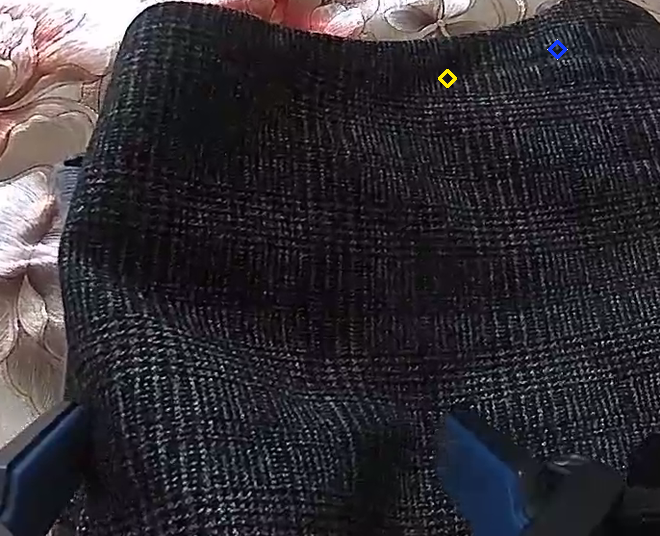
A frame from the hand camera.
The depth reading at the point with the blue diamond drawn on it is 236 mm.
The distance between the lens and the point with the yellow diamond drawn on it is 229 mm.
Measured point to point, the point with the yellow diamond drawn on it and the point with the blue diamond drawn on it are 45 mm apart.
